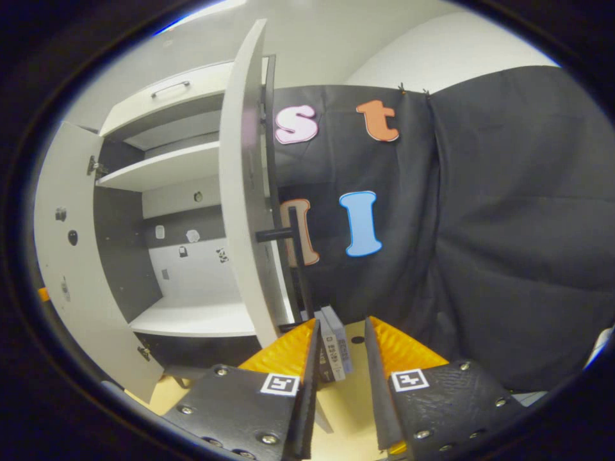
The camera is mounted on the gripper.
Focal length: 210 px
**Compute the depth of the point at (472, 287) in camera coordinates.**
It's 0.393 m away.

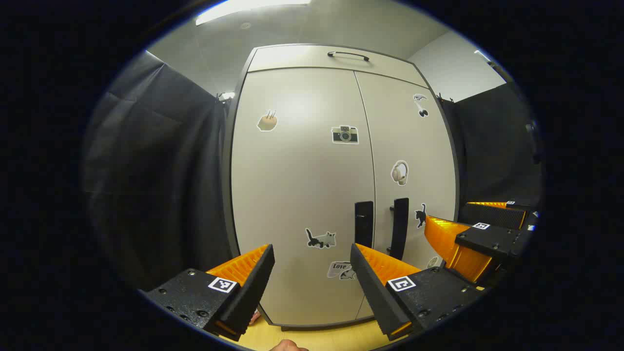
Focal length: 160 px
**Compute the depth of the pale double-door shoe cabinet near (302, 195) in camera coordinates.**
It's 0.260 m away.

